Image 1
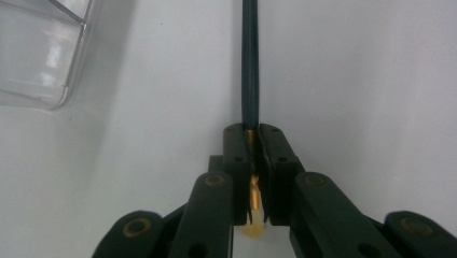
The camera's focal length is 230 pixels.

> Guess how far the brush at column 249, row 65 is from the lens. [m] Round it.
Roughly 0.10 m
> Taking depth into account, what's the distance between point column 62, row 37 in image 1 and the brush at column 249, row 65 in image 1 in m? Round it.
Roughly 0.09 m
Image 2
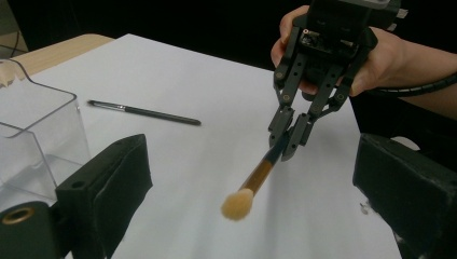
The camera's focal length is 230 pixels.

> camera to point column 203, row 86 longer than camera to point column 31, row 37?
No
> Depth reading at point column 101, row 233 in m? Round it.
Roughly 0.06 m
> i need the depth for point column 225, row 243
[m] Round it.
Roughly 0.20 m
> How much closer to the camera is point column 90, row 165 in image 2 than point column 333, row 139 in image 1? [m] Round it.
0.04 m
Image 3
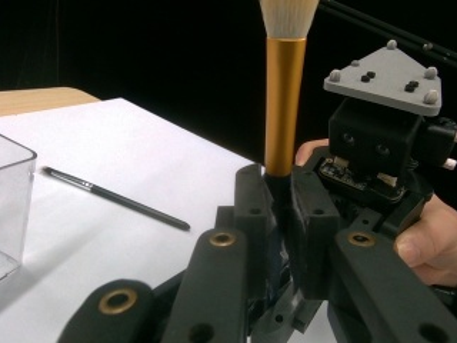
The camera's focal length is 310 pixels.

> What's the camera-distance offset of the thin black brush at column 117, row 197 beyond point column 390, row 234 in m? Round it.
Roughly 0.16 m
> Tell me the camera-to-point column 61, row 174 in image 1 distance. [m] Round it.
Roughly 0.11 m
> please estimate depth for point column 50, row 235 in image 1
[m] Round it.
Roughly 0.11 m
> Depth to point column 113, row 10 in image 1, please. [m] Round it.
Roughly 0.11 m
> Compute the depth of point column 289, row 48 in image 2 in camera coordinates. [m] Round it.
Roughly 0.20 m
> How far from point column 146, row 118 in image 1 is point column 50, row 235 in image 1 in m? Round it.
Roughly 0.07 m
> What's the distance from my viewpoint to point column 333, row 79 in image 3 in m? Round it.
Roughly 0.15 m
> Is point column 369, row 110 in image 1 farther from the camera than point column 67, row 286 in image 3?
No
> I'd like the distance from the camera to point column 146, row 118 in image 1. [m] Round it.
Roughly 0.11 m
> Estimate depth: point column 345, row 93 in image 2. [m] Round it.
Roughly 0.19 m
